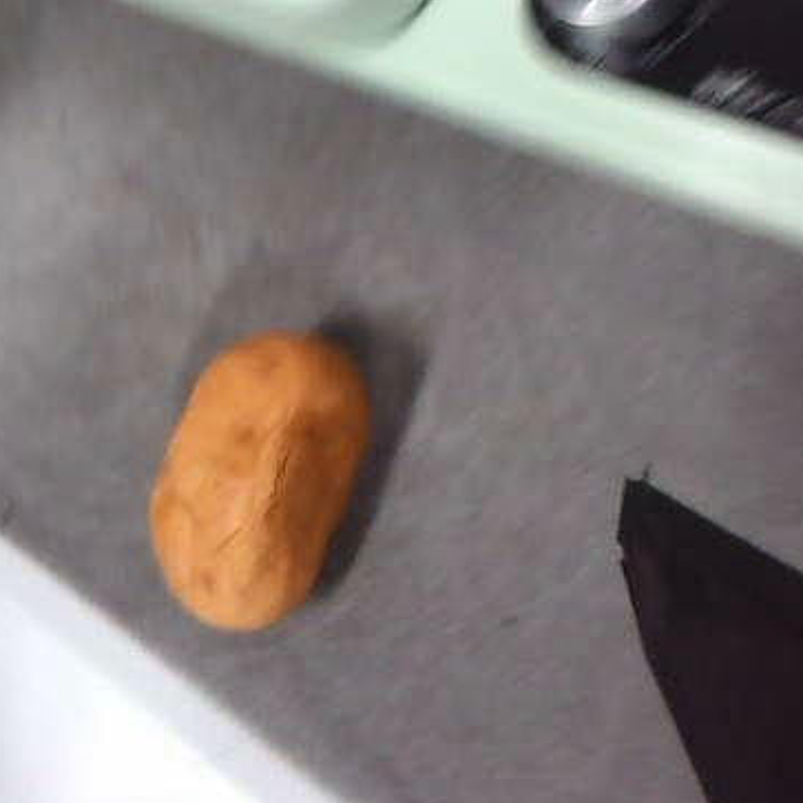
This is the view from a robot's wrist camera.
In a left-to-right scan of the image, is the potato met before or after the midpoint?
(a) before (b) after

(a)

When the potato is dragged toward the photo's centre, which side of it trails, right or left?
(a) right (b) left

(b)

